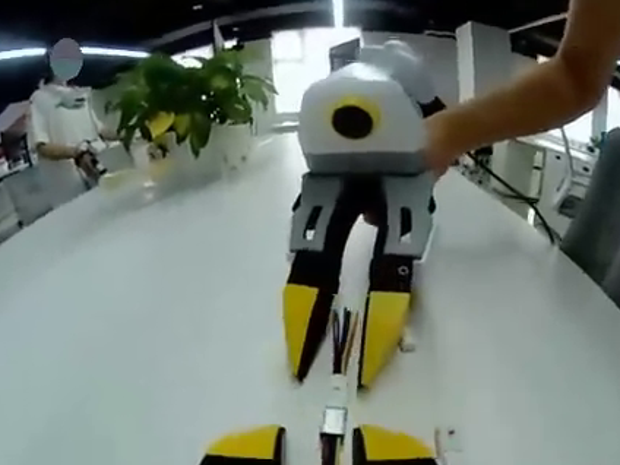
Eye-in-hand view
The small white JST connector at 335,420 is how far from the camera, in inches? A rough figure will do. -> Estimated at 5 inches.
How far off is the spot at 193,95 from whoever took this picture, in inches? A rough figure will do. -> Roughly 22 inches from the viewpoint.
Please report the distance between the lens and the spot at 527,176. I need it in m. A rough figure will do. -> Approximately 2.91 metres.
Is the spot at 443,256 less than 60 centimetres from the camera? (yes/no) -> Yes.
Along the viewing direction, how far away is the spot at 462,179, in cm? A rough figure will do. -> 56 centimetres or so.
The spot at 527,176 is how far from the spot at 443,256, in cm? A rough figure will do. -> ~363 centimetres
